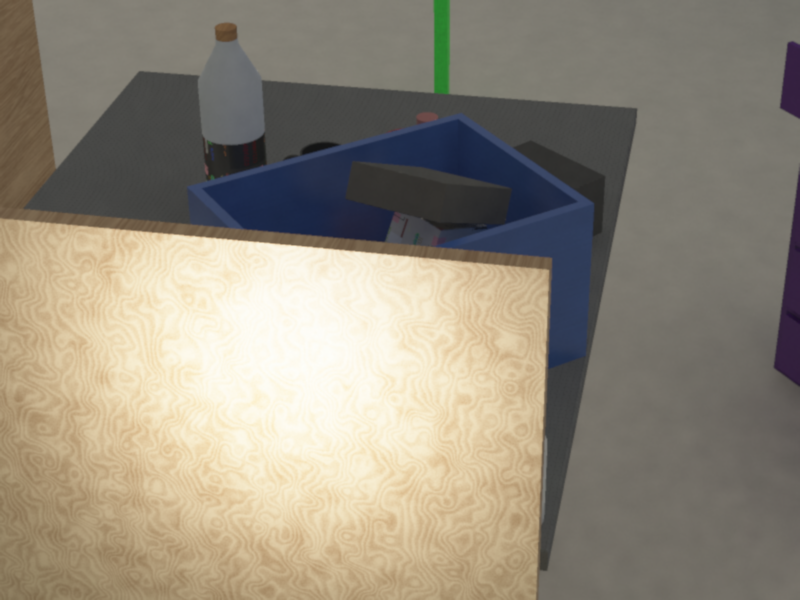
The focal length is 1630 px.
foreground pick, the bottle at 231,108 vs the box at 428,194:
The box.
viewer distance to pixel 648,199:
12.6ft.
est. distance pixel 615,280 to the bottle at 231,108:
4.9ft.
